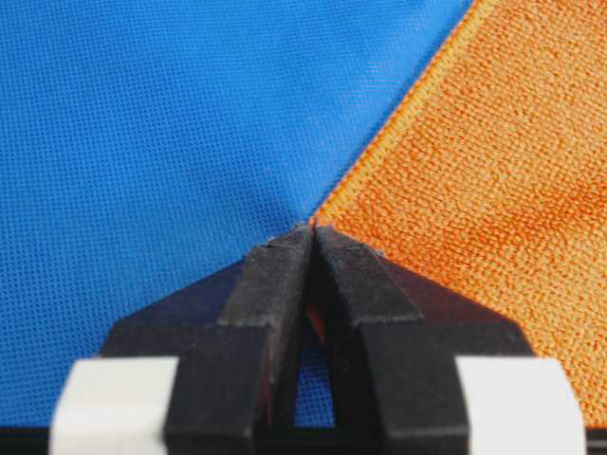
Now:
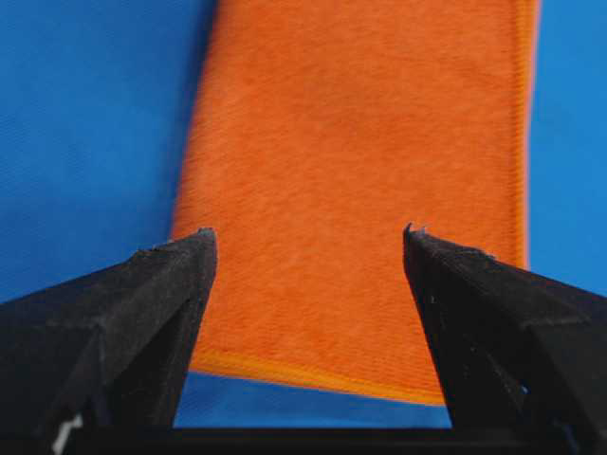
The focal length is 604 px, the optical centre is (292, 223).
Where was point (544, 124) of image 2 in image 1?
out of view
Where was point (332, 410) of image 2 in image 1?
out of view
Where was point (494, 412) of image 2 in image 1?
on the gripper
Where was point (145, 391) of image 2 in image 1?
on the gripper
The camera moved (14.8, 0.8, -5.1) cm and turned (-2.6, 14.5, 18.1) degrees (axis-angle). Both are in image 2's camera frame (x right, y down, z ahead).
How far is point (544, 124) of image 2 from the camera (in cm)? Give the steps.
Same point in image 1: out of view, so can't triangulate
Depth by eye ≈ 27.2 cm
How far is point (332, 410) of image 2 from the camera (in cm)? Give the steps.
Same point in image 1: out of view, so can't triangulate
Depth by eye ≈ 21.6 cm
